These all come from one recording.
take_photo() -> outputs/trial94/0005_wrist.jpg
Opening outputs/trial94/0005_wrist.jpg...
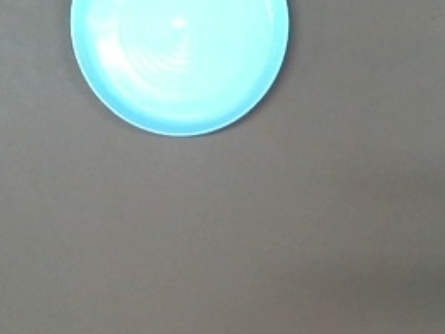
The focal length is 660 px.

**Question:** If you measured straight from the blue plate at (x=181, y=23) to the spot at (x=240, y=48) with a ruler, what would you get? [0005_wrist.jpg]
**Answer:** ~5.6cm

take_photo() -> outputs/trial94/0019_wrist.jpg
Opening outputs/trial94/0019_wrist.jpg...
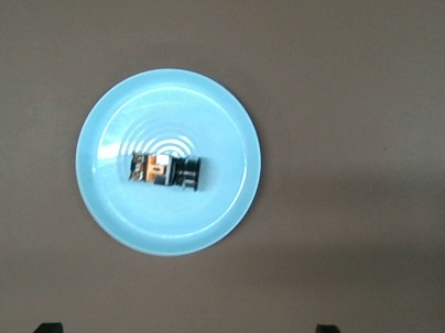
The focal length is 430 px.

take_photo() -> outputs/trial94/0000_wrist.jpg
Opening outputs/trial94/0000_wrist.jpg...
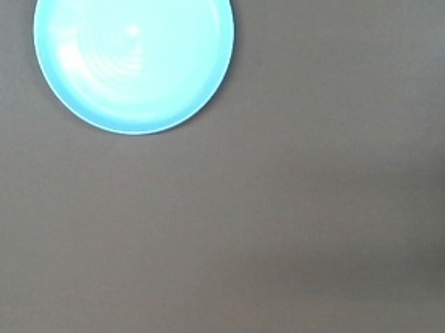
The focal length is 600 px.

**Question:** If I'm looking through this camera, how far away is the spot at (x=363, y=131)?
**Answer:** ~59.8cm

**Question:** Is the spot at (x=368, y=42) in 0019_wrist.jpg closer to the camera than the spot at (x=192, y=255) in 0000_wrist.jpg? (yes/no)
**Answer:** yes

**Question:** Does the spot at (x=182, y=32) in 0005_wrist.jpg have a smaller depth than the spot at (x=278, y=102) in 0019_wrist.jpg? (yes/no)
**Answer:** no

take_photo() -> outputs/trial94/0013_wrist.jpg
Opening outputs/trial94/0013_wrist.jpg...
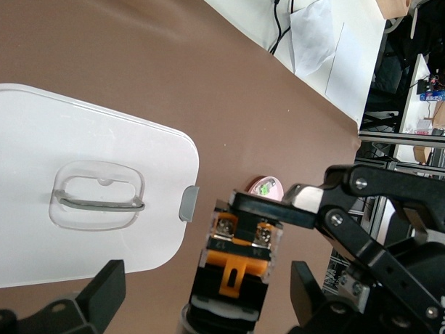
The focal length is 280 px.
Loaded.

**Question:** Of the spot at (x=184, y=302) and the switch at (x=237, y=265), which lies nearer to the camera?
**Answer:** the switch at (x=237, y=265)

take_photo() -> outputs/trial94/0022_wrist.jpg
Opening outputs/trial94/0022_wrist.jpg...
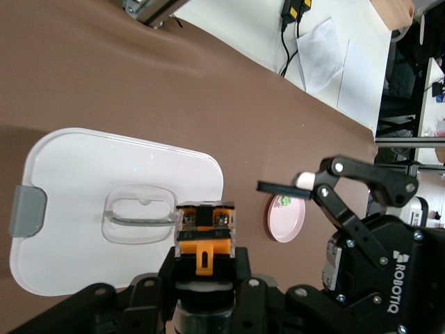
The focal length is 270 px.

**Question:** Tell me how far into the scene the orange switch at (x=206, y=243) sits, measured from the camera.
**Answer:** ~13.0cm

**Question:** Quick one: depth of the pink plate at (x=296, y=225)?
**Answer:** ~95.7cm

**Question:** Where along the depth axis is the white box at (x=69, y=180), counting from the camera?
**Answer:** ~37.1cm

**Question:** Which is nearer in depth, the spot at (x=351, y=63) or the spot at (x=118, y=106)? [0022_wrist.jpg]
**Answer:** the spot at (x=118, y=106)

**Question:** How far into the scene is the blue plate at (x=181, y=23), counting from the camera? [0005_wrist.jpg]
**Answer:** ~58.2cm

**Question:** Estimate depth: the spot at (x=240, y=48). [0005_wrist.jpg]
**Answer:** ~58.0cm

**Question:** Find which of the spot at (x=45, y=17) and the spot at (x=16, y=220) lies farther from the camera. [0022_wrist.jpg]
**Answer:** the spot at (x=45, y=17)

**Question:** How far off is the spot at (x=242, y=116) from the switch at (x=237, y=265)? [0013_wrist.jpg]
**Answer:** ~71.1cm

